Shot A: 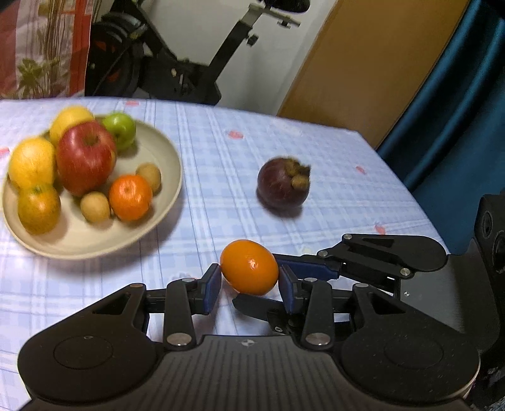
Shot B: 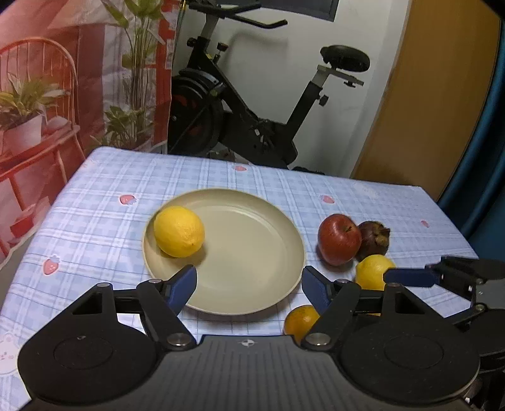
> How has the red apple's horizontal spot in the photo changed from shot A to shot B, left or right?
right
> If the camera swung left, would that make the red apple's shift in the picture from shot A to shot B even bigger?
yes
